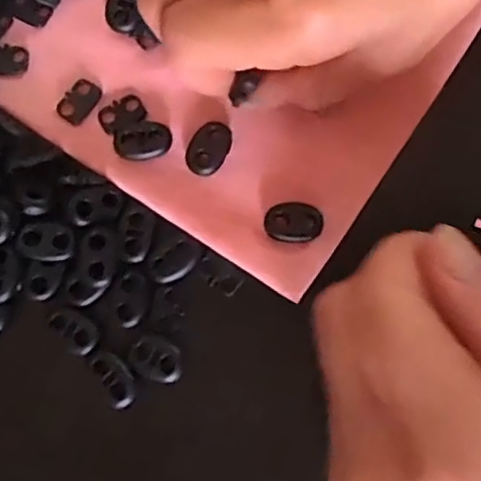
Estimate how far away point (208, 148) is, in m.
0.242
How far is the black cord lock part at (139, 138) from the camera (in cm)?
24.5
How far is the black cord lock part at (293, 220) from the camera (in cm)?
23.9
